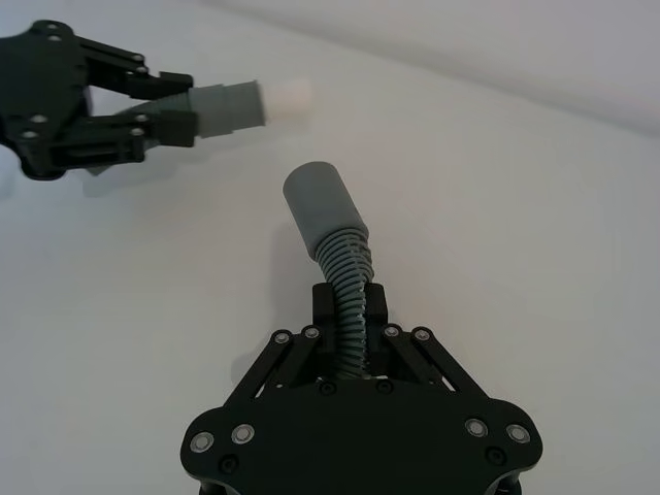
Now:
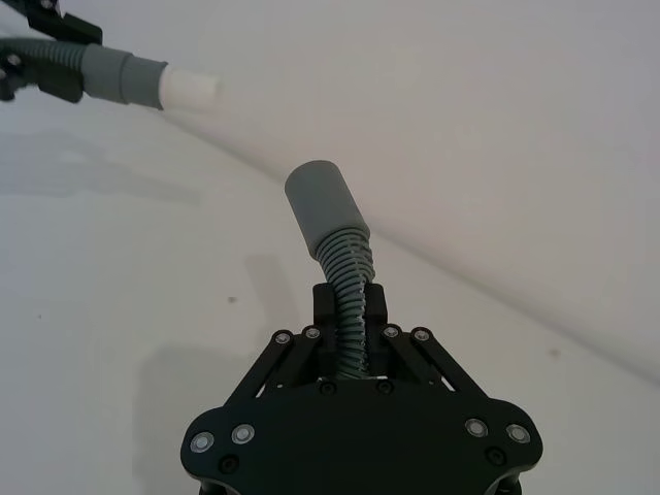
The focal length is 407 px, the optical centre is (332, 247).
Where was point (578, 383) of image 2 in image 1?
out of view
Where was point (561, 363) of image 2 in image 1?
out of view
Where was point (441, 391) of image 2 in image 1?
on the gripper
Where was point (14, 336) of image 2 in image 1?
[120, 327]
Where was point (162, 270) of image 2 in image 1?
[255, 213]
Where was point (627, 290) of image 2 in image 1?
out of view
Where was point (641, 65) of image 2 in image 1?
out of view
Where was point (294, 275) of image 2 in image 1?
[416, 183]
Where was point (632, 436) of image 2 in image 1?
out of view
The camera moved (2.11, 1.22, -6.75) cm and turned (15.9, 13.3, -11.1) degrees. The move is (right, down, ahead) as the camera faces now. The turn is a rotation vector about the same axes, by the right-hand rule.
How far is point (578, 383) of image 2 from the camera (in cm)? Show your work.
In image 1: out of view, so can't triangulate
Depth ≈ 31.4 cm
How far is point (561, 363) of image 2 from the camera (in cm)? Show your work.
In image 1: out of view, so can't triangulate
Depth ≈ 32.5 cm
